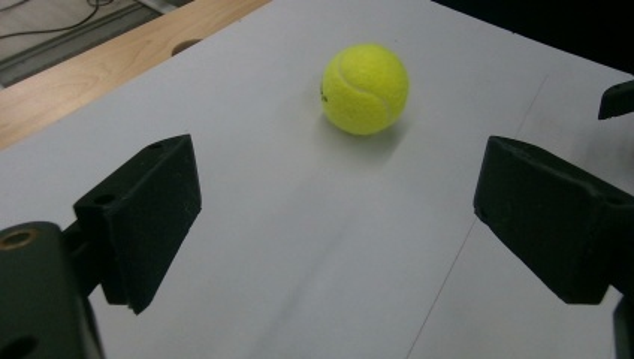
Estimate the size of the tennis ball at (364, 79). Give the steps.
Physical size ≈ 6.3 cm
Endpoints: (364, 44), (364, 133)
Apparent size = 133 - 44 = 89 px
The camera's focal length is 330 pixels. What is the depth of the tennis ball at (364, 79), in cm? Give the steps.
Distance = focal length * physical size / apparent size = 330 * 6.3 / 89 = 23.4 cm
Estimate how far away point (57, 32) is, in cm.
145.2
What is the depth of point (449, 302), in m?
0.19
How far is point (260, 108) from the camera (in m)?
0.28
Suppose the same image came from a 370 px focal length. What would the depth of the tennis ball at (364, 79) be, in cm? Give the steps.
Distance = focal length * physical size / apparent size = 370 * 6.3 / 89 = 26.2 cm
